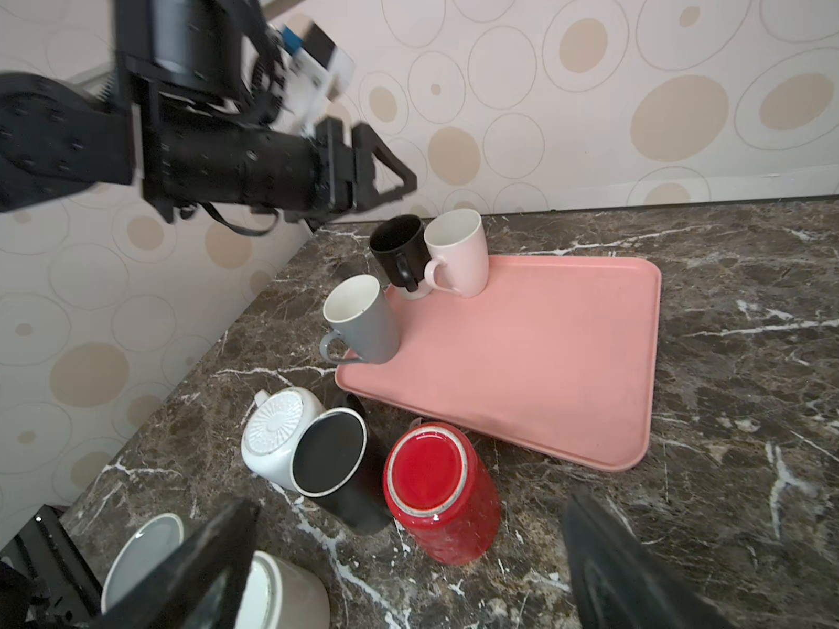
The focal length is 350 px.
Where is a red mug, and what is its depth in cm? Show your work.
Pixel: (442, 490)
Edge pixels: (397, 520), (485, 469)
Span in pixels = √((485 − 397)² + (520 − 469)²) = 102 px
Real span ≈ 7.9 cm
Distance = focal length × real span / span in pixels = 350 × 7.9 / 102 = 27.1 cm
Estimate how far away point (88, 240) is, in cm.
58.4
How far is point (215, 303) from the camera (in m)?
0.770
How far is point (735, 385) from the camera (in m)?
0.324
